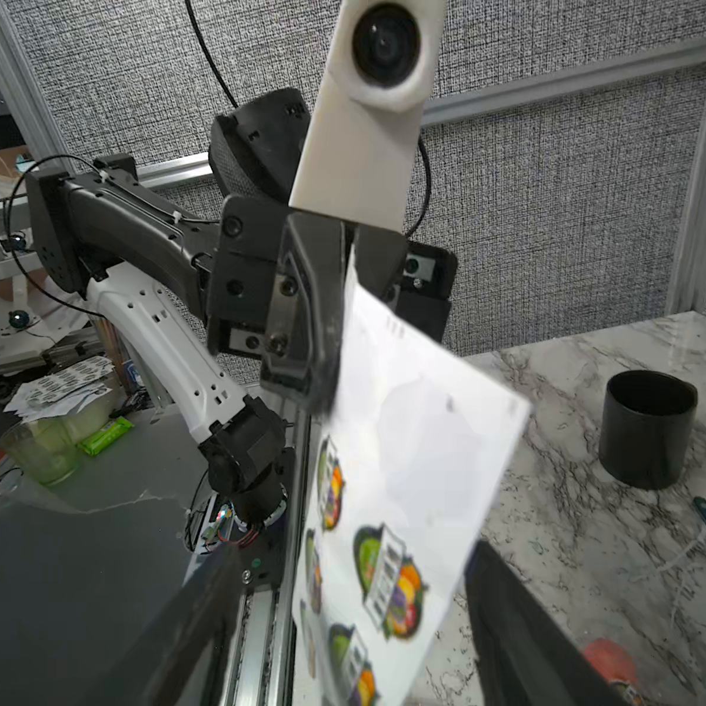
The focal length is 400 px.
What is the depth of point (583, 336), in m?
0.74
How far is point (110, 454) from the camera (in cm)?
72.5
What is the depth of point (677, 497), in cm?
43.7
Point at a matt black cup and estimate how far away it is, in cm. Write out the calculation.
Location: (648, 400)
Endpoints: (633, 486), (656, 372)
Span in pixels = sqrt((656 - 633)^2 + (486 - 372)^2) = 116 px
True span ≈ 12.7 cm
Depth = focal length * true span / span in pixels = 400 * 12.7 / 116 = 43.8 cm
